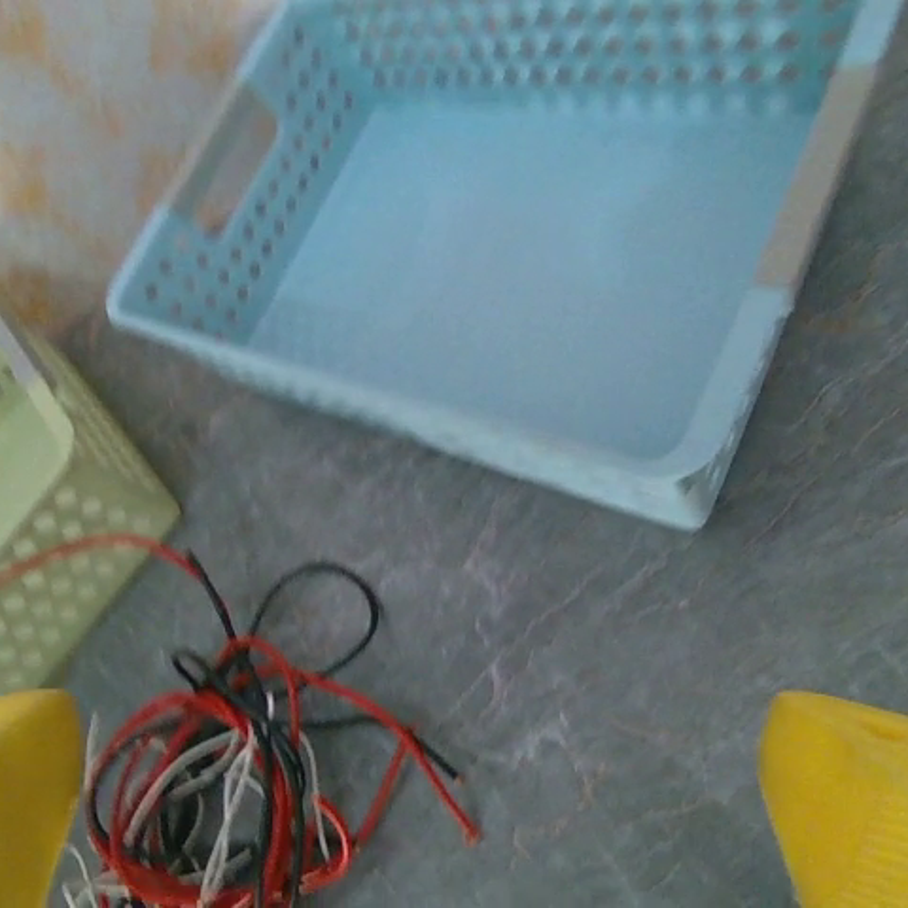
### If the end effector should aim straight at the blue basket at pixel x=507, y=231, what in-plane move is needed, in meters? Use signs: + is right and down.
(0.043, -0.009)

### After a 0.4 m push forward along its pointing axis, is the end effector still shy of the blue basket?
no

